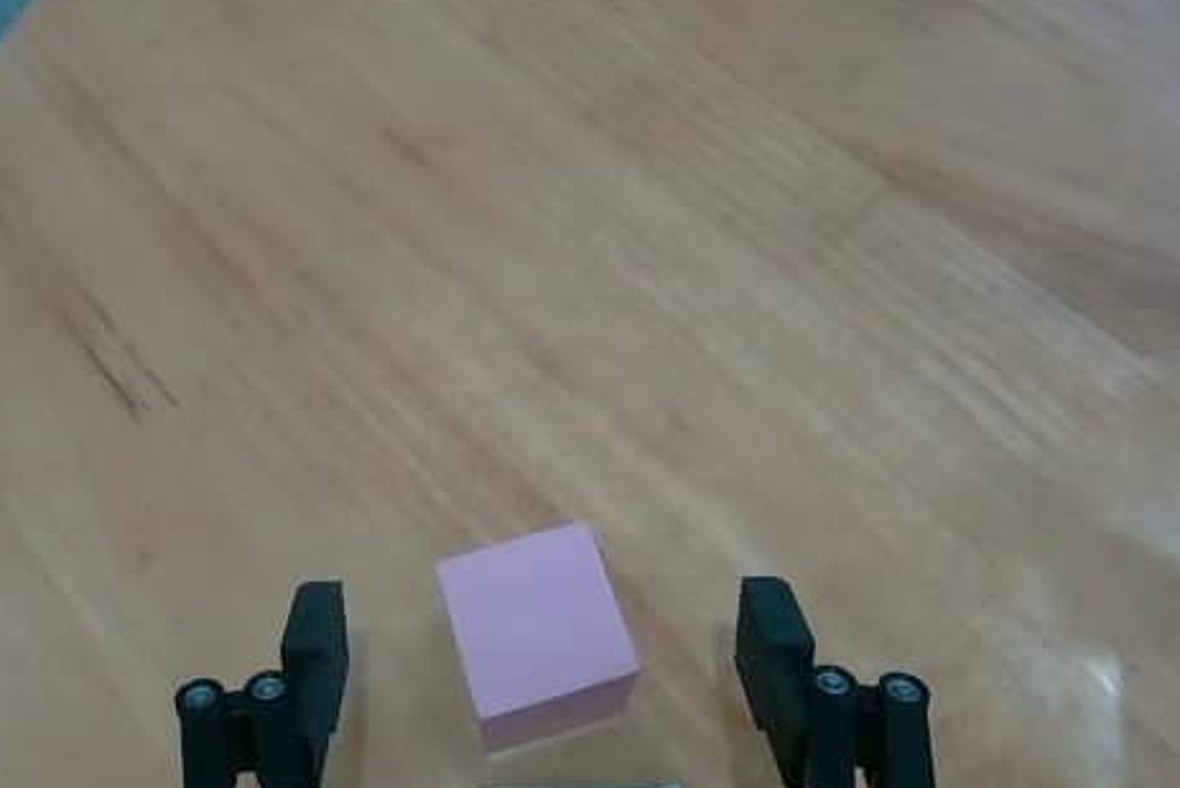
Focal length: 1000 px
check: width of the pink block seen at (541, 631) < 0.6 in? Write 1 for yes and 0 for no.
0

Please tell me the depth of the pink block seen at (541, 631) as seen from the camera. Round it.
0.18 m

